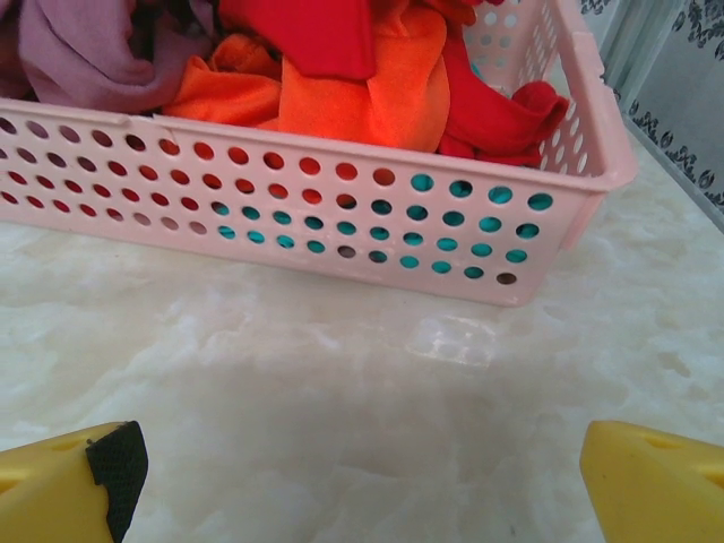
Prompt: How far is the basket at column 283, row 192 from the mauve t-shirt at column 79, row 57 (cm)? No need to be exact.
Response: 9 centimeters.

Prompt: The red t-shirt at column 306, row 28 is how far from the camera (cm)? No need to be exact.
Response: 18 centimeters.

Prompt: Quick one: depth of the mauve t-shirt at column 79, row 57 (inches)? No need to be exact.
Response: 7 inches.

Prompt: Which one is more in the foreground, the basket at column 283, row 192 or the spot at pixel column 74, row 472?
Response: The spot at pixel column 74, row 472.

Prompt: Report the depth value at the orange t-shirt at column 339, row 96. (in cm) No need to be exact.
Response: 19 centimeters.

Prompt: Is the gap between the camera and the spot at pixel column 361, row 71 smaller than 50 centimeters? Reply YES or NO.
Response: YES.

